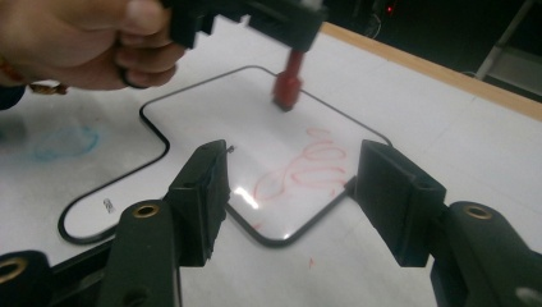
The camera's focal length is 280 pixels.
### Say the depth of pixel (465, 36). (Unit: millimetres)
1413 mm

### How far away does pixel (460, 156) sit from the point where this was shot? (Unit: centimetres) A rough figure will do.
26 cm

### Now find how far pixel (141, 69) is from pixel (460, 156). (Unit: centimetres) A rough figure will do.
28 cm

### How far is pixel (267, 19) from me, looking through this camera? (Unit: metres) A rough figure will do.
0.15 m

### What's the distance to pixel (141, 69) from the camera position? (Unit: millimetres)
191 mm

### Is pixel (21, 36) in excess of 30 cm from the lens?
no

